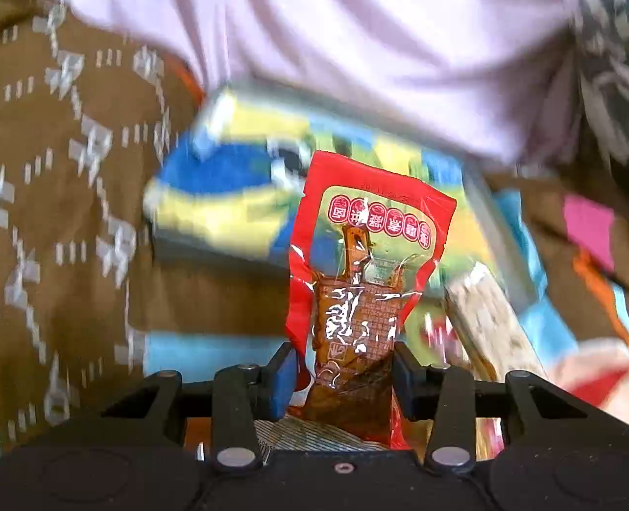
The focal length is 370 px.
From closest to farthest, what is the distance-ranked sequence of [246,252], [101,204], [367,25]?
[101,204]
[246,252]
[367,25]

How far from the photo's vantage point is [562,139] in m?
0.489

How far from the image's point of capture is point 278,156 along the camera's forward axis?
0.364 m

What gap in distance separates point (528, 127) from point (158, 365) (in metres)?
0.601

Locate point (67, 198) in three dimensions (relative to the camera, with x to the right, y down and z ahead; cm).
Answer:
(-15.0, -3.4, 18.2)

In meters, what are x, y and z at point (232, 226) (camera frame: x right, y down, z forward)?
(-0.065, -0.023, 0.283)

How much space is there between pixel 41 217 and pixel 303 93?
0.316 metres

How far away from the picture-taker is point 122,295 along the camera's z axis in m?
0.202

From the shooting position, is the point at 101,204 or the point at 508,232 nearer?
the point at 101,204

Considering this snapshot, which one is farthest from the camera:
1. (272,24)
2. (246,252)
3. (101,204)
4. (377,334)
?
(272,24)

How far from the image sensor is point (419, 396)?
0.095 meters

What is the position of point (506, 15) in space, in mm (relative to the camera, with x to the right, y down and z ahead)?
(272, -357, 396)

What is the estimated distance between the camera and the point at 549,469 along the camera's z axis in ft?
0.150

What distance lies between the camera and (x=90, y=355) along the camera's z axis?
173mm

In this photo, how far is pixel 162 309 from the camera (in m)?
0.241

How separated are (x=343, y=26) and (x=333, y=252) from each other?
0.345m

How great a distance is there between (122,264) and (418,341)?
22.3 centimetres

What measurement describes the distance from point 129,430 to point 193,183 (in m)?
0.257

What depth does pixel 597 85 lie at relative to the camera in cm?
35.5

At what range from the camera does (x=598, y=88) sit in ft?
1.177

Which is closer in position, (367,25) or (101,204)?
(101,204)

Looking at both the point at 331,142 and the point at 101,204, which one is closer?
the point at 101,204

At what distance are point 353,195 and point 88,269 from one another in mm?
153
